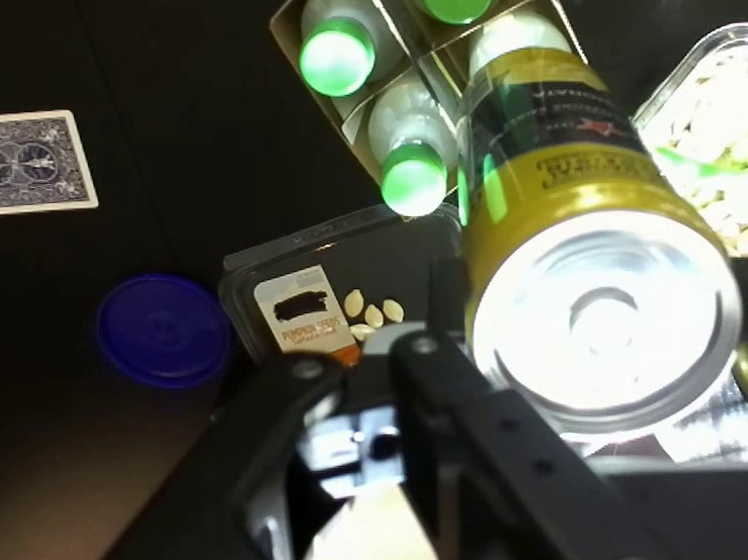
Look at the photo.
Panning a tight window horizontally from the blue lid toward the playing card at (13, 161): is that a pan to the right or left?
left
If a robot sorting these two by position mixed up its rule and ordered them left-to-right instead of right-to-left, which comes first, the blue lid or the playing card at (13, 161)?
the playing card
